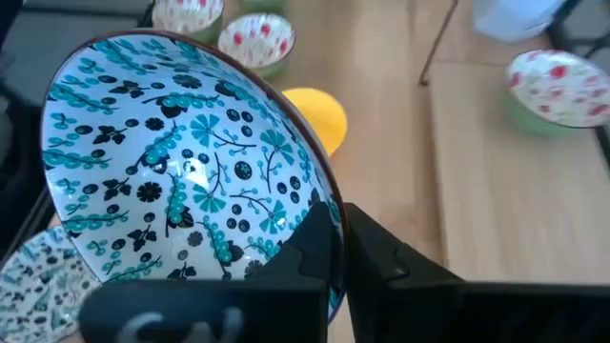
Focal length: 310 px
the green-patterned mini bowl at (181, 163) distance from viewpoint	6 inches.
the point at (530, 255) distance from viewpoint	14 inches.
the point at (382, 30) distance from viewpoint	23 inches.
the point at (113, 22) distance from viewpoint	23 inches.
